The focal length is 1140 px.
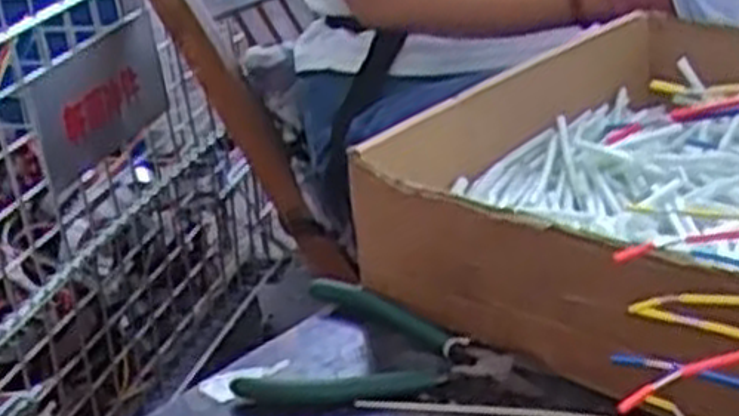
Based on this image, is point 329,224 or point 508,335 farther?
point 329,224

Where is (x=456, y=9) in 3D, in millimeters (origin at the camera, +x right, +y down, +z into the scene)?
(87, -198, 1139)

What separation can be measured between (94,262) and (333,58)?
1.092 feet

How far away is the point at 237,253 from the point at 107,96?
42.3 cm

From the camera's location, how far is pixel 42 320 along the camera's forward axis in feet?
3.59

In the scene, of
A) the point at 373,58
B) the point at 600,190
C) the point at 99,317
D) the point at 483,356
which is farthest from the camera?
the point at 99,317

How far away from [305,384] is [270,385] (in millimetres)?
18

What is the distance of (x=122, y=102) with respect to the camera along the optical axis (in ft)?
4.02

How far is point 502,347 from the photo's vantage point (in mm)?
577

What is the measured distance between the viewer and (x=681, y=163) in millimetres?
681

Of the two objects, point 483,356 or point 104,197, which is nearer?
point 483,356

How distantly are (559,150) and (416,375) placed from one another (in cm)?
21.1

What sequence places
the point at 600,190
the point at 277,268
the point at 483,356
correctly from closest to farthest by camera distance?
the point at 483,356
the point at 600,190
the point at 277,268

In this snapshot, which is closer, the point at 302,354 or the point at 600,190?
the point at 302,354

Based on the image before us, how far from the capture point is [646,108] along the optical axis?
0.77m

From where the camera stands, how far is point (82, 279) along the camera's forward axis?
117.2 centimetres

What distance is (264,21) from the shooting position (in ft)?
4.41

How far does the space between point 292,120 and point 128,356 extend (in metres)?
0.33

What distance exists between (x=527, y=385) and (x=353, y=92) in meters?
0.61

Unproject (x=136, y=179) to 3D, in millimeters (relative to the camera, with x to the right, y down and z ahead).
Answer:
(-278, -33, 1354)

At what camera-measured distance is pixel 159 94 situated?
52.23 inches

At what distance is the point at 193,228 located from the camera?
56.36 inches

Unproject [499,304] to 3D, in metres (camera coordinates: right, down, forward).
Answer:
(0.065, 0.048, 0.566)
